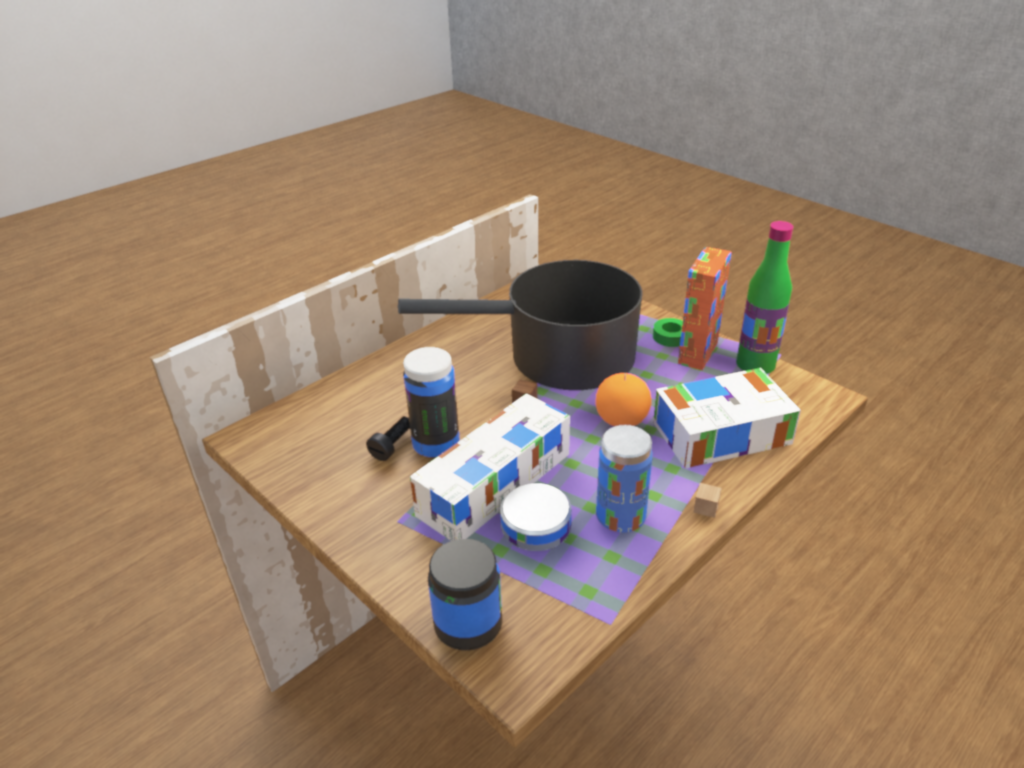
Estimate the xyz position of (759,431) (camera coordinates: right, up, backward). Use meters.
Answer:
(0.324, -0.062, -1.045)

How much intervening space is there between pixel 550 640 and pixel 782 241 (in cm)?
62.5

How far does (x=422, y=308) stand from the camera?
1.14m

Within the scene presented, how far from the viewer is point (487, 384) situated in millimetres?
1209

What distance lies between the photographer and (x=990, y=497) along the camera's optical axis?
1909 mm

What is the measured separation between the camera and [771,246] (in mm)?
1106

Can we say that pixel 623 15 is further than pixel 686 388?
Yes

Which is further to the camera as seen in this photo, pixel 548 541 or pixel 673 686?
pixel 673 686

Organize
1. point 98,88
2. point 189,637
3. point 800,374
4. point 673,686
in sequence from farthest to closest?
point 98,88 → point 189,637 → point 673,686 → point 800,374

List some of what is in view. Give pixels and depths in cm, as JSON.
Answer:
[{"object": "jar", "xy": [623, 478], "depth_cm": 89.9}, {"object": "bolt", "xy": [386, 441], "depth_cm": 105.6}]

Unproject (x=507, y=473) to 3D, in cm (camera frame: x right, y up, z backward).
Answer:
(-0.5, -10.9, -97.0)

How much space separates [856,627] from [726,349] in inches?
29.46

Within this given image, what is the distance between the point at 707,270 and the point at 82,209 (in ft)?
10.43

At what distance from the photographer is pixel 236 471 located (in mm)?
1067

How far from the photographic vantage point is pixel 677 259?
2922 mm

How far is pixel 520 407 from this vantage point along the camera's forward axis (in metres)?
1.05

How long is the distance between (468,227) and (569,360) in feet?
1.23

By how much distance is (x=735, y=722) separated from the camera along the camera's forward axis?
4.805ft
